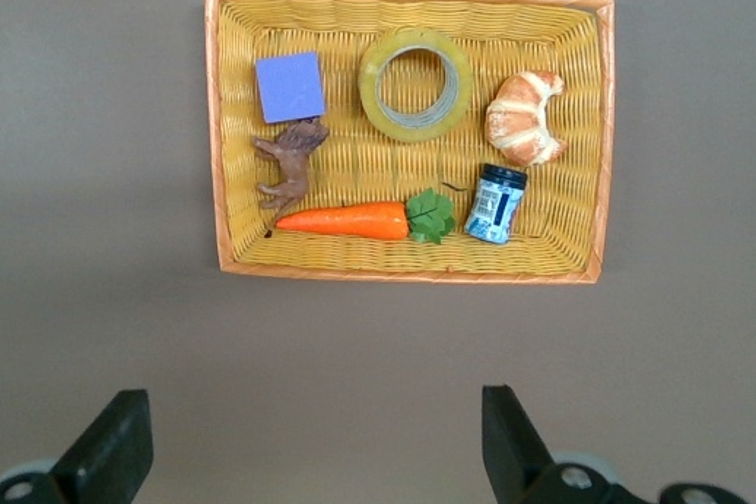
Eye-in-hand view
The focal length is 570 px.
If the toy carrot were shoved straight away from the purple cube at x=288, y=79, which way would it slide in the camera's view, right or left?
Answer:
right
After a horizontal flip of this photo, the toy carrot would be on which side of the gripper: left or right?
Answer:
left
Would a coin placed midway between the purple cube at x=288, y=79 and the tape be on the left of the tape in the photo?
Answer:
yes
